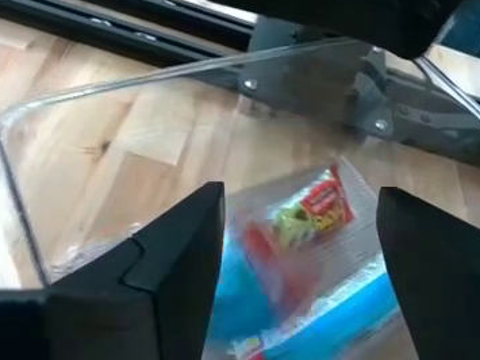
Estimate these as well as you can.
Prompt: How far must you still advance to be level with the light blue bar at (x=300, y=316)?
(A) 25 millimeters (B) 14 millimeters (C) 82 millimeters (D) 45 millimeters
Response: (C)

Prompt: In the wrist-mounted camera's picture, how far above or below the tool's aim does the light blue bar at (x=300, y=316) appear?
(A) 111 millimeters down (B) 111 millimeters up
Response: (A)

